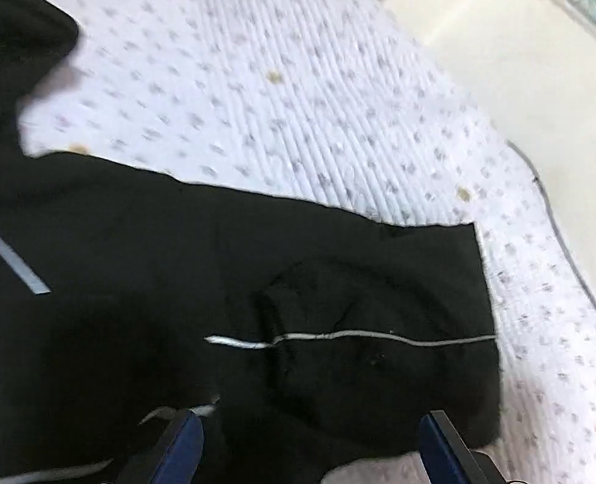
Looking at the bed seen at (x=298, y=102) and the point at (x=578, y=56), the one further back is the point at (x=578, y=56).
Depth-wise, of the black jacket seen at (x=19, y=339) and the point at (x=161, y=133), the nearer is the black jacket seen at (x=19, y=339).
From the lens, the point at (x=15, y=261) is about 17.5 cm away.
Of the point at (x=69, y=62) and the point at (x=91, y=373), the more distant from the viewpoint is the point at (x=69, y=62).
